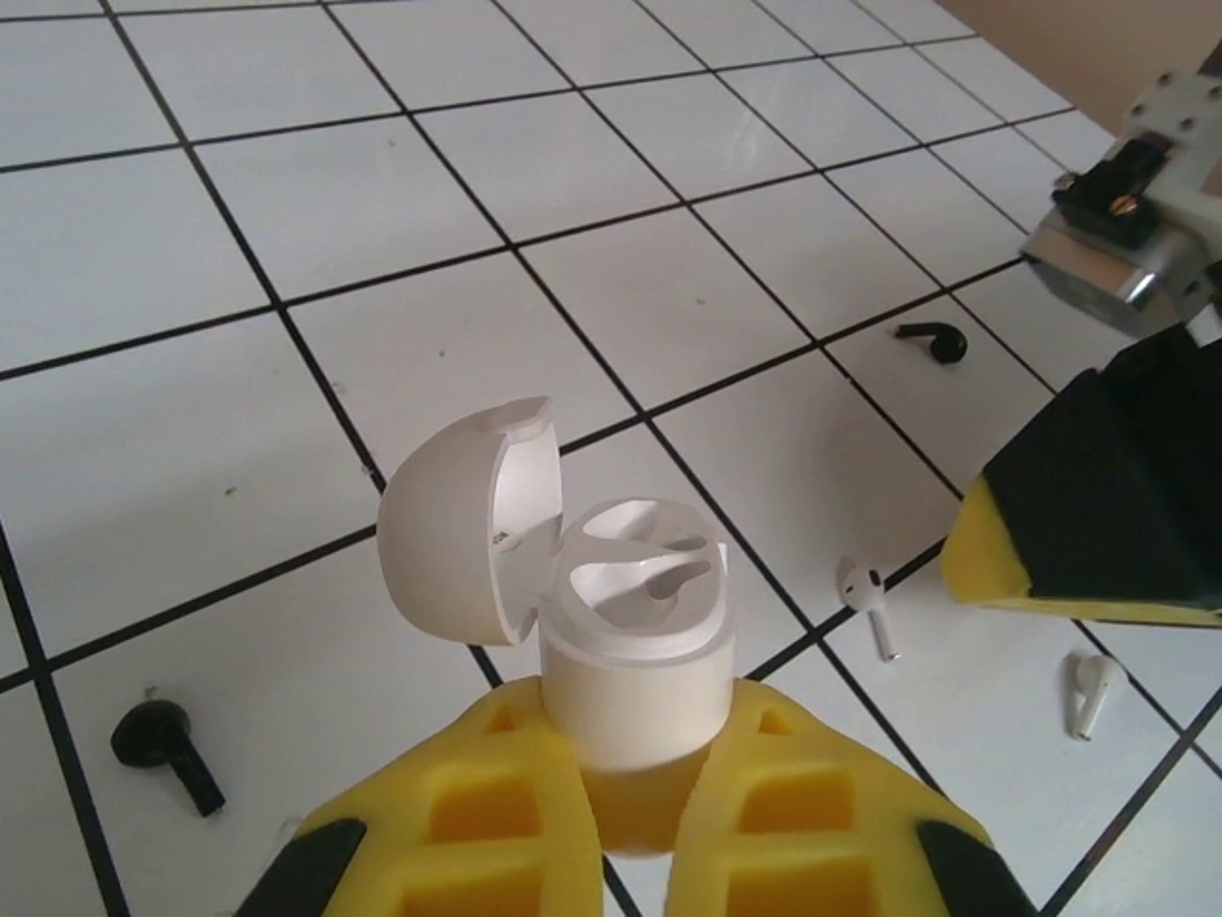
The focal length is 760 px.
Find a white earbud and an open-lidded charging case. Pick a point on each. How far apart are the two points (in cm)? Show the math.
White earbud: at (1100, 677), depth ≈ 25.5 cm
Open-lidded charging case: at (625, 597), depth ≈ 8.5 cm
Difference in the image plane ≈ 17.6 cm
Depth difference = 25.5 - 8.5 = 17.0 cm
Total distance = sqrt(difference in the image plane^2 + depth difference^2) = sqrt(17.6^2 + 17.0^2) = 24.5 cm
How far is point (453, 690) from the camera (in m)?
0.213
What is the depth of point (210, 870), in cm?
17.6
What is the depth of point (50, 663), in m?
0.193
